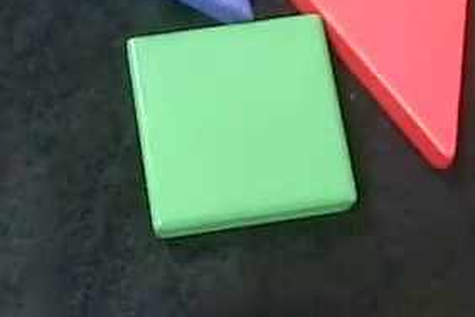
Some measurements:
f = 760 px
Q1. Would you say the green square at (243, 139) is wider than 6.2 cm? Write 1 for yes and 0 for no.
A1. 0

